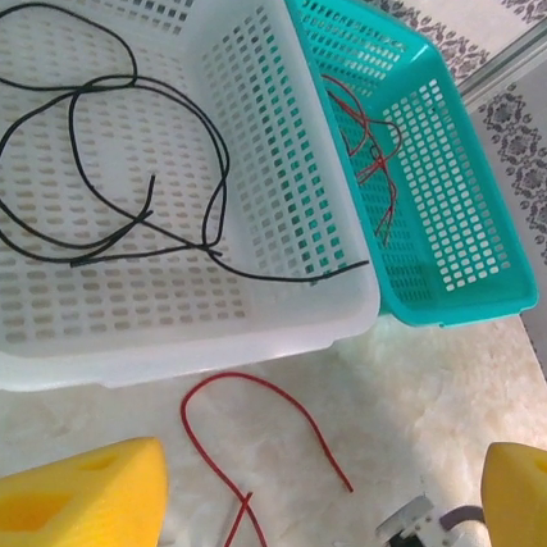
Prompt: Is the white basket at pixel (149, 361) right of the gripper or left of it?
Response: Left

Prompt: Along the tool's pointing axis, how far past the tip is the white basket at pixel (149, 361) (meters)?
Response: 0.125 m

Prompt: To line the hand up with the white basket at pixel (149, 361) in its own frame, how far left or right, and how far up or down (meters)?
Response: Left by 0.082 m, then down by 0.064 m

